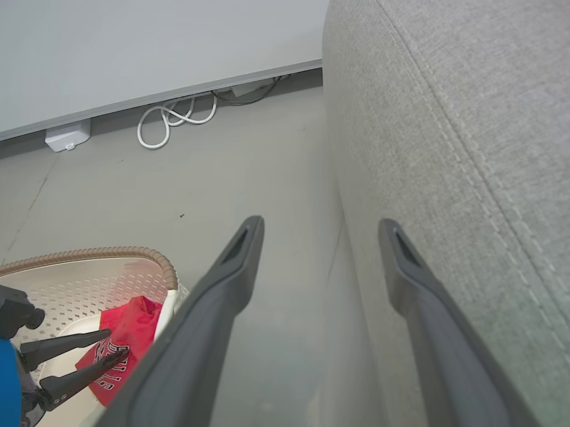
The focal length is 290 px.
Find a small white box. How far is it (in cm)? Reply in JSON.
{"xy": [66, 137], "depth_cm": 67.1}
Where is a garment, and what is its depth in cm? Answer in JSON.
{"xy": [129, 331], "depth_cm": 30.0}
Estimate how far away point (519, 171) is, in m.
0.103
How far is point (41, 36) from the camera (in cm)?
49.8
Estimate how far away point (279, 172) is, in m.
0.571
